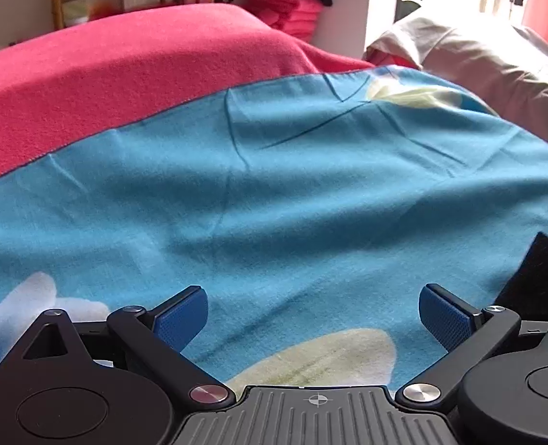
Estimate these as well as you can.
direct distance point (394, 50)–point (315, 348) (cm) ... 81
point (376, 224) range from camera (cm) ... 23
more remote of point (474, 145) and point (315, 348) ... point (474, 145)
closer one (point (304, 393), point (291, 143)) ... point (304, 393)
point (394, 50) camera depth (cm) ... 77
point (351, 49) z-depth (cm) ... 168
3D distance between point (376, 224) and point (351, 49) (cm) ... 173
